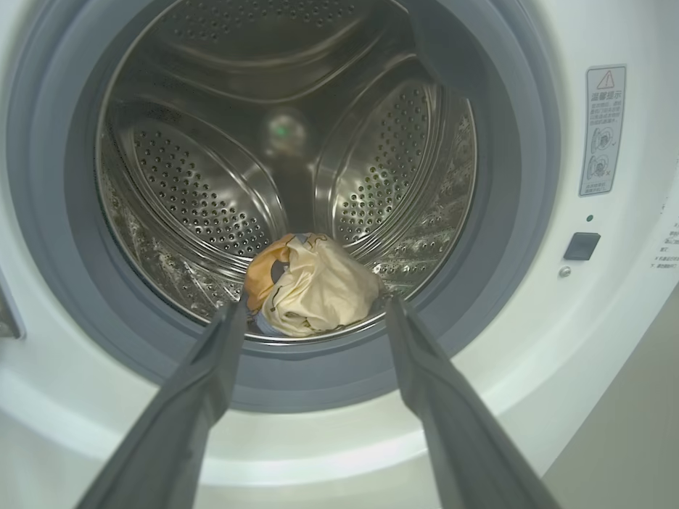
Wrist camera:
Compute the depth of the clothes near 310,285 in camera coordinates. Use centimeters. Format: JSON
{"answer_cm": 35}
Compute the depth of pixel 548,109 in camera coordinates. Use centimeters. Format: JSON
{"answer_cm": 21}
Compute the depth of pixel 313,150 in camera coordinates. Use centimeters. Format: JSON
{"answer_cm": 50}
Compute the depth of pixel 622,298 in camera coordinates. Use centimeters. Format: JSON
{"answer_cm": 27}
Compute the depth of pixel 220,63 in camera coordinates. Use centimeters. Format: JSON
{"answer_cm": 40}
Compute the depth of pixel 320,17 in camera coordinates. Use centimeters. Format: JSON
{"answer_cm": 40}
